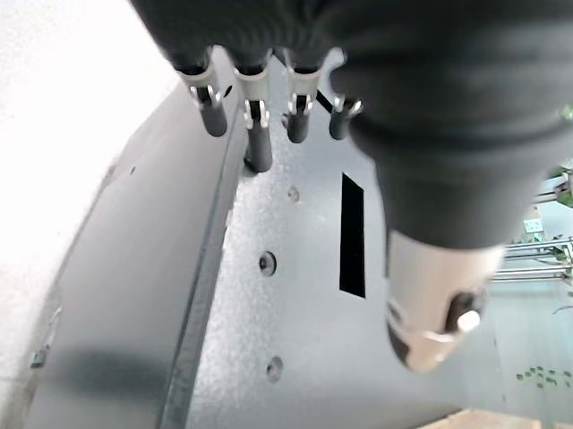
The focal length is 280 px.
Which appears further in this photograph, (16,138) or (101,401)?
(16,138)

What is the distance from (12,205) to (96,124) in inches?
7.42

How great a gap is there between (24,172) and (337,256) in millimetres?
496

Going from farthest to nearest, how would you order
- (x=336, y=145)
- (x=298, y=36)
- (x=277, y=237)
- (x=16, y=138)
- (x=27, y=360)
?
1. (x=16, y=138)
2. (x=27, y=360)
3. (x=336, y=145)
4. (x=277, y=237)
5. (x=298, y=36)

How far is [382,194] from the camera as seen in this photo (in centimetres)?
6.6

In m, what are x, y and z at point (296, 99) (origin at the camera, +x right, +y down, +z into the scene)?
(0.002, -0.064, 0.138)

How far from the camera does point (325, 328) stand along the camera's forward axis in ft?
0.56

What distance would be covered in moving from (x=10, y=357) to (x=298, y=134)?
1.597 feet

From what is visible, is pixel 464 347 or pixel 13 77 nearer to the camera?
pixel 464 347

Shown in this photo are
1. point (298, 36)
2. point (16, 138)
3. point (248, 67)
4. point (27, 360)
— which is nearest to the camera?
point (298, 36)

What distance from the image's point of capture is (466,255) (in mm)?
61

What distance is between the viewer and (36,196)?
421 millimetres

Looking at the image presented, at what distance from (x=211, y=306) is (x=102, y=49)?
64.5 centimetres

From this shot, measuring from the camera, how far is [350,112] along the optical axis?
0.465ft

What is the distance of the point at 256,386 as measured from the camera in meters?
0.13

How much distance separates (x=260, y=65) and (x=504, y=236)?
0.338 feet

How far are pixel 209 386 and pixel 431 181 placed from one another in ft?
0.37

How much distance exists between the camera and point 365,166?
26.5cm

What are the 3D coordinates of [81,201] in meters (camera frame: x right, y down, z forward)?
(-0.346, -0.048, 0.462)

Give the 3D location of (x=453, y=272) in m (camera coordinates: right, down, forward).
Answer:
(0.037, 0.010, 0.064)

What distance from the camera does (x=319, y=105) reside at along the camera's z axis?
0.751 feet

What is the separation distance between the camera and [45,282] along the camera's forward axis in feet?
1.34

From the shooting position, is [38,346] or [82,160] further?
[82,160]
